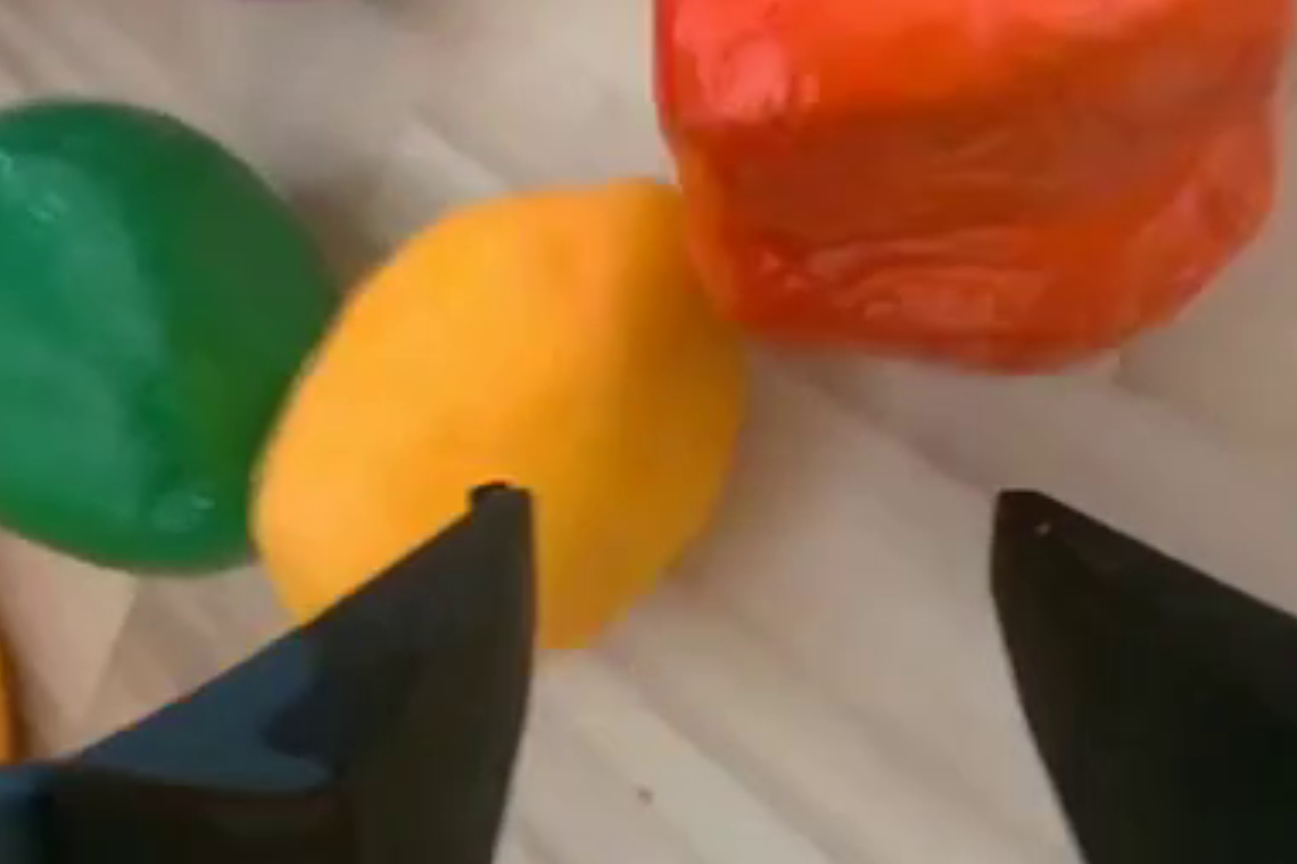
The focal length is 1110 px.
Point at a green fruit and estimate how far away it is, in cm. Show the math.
Position in the image: (110, 295)
Edges: (22, 529), (167, 117)
Size in the image = √((167 - 22)² + (529 - 117)²) = 437 px
Real size ≈ 6.8 cm
Depth = focal length · real size / size in the image = 1110 · 6.8 / 437 = 17.3 cm
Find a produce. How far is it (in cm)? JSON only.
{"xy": [527, 363], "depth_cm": 12.9}
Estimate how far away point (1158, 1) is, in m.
0.07
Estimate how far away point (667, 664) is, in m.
0.17
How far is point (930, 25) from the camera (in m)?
0.08
